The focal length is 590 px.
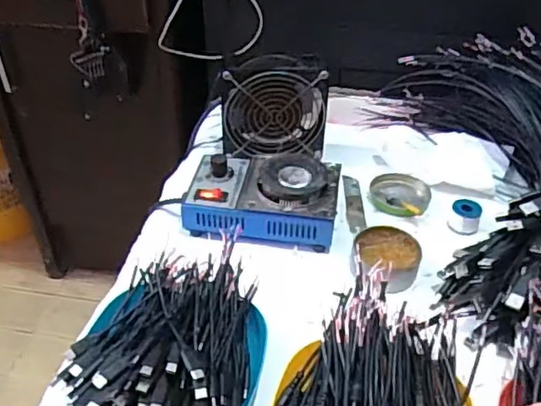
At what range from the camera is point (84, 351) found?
1.437ft

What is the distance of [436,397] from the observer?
0.41 m

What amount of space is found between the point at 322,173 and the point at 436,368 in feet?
0.73

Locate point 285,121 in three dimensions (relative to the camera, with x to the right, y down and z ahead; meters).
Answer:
(0.017, -0.093, 0.672)

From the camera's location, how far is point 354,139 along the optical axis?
730 mm

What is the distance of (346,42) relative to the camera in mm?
813

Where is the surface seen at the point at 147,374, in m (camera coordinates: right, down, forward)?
(-0.084, 0.116, 0.399)

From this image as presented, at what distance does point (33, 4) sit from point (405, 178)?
0.59m

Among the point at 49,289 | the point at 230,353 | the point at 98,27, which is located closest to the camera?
the point at 230,353

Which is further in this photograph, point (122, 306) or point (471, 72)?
point (471, 72)

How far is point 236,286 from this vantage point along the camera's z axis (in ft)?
1.61

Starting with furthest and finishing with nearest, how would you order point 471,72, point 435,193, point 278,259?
1. point 471,72
2. point 435,193
3. point 278,259

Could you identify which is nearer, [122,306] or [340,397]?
[340,397]

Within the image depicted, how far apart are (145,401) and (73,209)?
0.82 meters

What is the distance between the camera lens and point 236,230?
566 millimetres

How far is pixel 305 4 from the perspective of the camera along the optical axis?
0.79m

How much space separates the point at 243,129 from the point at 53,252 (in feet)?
2.30

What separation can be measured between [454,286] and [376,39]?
0.41 metres

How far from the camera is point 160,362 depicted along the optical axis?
40.8 cm

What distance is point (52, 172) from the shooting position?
3.577 ft

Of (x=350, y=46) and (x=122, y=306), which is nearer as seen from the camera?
(x=122, y=306)

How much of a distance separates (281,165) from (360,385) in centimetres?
25.7

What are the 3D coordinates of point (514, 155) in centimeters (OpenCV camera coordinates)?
(28.5, -5.5, 68.8)
